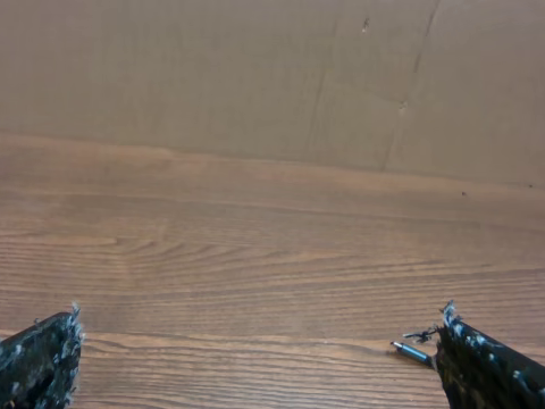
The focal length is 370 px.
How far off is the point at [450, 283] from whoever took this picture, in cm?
The point at [450, 283] sits about 41.0cm away.

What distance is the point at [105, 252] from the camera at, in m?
About 0.361m.

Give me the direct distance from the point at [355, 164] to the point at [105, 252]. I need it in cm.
I get 44.8cm.

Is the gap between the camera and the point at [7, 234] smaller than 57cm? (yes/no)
Yes.

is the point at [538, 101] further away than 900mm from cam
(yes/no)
No.

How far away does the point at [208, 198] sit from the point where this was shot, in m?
Looks like 0.486m.

